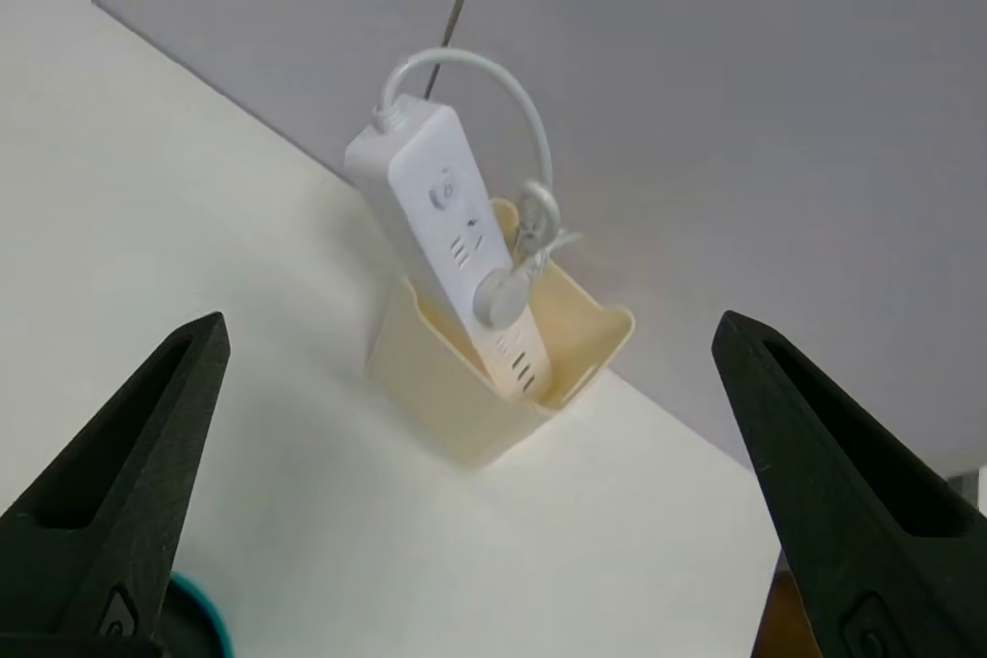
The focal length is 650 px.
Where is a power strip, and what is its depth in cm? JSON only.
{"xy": [410, 166], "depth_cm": 28.9}
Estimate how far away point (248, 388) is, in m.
0.441
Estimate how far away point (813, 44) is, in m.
0.287
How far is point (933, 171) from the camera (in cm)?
29.8
